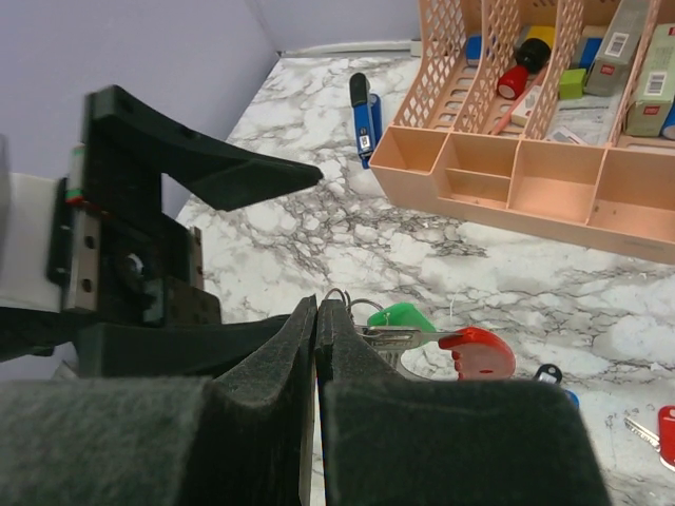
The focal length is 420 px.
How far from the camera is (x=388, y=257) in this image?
540 millimetres

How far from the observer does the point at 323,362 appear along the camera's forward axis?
0.289ft

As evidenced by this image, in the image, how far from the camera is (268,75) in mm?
904

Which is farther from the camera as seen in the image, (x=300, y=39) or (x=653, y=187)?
(x=300, y=39)

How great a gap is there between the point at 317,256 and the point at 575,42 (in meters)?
0.434

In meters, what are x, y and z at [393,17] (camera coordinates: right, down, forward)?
(0.093, -0.405, 0.703)

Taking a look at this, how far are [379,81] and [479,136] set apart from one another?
30.8 cm

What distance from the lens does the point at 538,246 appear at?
1.533 feet

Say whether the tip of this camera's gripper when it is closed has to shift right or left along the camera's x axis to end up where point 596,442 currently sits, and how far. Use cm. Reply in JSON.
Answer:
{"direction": "right", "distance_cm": 23.6}

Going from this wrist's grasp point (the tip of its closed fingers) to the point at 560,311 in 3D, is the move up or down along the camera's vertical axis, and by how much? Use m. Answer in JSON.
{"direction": "down", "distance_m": 0.040}

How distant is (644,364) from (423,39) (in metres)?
0.442

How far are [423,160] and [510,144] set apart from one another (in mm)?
130

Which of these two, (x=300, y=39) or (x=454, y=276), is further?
(x=300, y=39)

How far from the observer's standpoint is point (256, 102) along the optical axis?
826 millimetres

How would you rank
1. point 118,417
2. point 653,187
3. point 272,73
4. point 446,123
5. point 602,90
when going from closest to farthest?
point 118,417
point 653,187
point 602,90
point 446,123
point 272,73

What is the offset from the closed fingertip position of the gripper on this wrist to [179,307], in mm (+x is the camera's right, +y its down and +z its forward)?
(-74, 8, 62)

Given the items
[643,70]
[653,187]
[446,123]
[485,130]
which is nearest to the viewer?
[653,187]

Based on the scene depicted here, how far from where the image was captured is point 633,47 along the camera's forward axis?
453 millimetres

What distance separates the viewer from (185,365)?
6.56 inches

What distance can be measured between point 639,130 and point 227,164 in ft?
1.539

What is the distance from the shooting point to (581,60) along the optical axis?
0.522 m

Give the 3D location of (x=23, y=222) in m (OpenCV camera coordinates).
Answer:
(-0.123, -0.012, 0.160)

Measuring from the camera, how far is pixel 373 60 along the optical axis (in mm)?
739

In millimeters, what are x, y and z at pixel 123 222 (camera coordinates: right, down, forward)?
(-101, -15, 194)

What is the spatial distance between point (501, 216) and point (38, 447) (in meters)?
0.489

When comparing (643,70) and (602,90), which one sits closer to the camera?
(643,70)

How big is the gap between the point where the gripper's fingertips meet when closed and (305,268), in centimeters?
44.0
